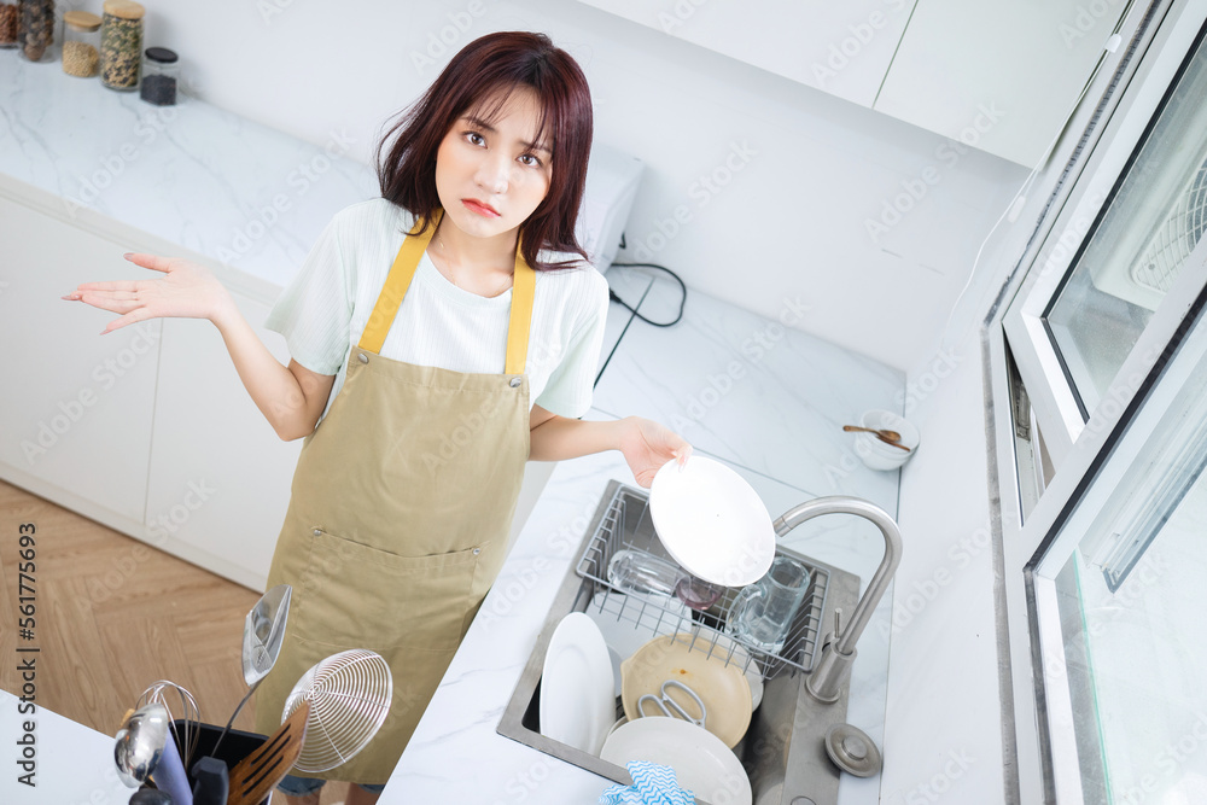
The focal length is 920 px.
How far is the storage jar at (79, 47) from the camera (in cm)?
214.1
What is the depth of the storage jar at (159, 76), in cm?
211.9
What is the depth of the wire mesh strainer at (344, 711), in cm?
98.7
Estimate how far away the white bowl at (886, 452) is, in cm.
178.8
